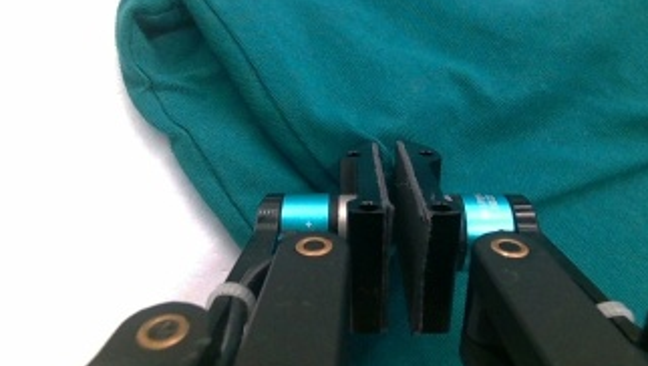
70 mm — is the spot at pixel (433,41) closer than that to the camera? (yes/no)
no
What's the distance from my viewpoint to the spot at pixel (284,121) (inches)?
5.0
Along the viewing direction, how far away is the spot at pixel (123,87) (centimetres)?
15.3
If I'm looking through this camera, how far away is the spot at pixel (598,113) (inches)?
6.1
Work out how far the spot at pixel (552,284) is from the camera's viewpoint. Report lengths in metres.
0.063
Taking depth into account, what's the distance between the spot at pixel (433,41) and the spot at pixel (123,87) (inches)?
4.3
